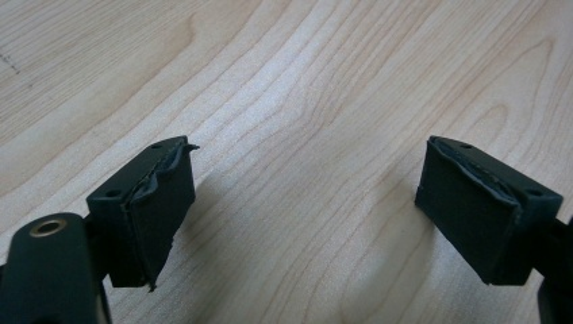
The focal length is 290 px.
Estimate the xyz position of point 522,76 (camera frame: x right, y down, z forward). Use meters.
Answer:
(0.100, -0.037, 0.123)

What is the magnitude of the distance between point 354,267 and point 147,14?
5.61 inches

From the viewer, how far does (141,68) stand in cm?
12.4

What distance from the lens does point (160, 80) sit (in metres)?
0.121

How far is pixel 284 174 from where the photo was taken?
0.339 feet

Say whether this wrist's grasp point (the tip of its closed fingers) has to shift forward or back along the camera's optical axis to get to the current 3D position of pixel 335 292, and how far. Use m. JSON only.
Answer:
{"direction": "back", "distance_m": 0.024}

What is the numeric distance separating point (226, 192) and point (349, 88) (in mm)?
64

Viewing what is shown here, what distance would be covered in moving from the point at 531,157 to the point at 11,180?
187 mm

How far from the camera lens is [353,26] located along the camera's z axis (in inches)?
5.31

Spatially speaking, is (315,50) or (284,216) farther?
(315,50)

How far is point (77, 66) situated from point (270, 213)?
105 mm

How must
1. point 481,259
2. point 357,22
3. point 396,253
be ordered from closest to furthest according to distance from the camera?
point 481,259
point 396,253
point 357,22

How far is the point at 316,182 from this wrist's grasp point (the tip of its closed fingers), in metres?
0.011

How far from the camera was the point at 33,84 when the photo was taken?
0.120 metres

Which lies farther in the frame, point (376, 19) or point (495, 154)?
point (376, 19)

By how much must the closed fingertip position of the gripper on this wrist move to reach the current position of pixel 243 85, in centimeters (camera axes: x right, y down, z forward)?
(-2.7, -3.3, 0.8)

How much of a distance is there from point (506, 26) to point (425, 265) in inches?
4.77

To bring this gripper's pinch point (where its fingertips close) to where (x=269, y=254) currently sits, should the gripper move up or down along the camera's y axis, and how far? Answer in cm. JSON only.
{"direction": "down", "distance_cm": 2.7}

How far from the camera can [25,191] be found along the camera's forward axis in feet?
0.328

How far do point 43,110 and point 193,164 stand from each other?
6.6cm

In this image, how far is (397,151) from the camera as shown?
0.108 meters

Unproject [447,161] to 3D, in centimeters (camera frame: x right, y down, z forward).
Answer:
(4.2, 0.0, 7.5)

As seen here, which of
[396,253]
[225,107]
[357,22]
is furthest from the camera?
[357,22]

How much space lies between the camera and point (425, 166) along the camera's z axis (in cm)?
8.5

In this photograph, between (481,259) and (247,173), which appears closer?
(481,259)

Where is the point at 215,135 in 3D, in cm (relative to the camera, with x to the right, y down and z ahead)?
(-2.6, -1.0, 11.0)

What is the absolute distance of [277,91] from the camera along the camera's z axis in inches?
4.69
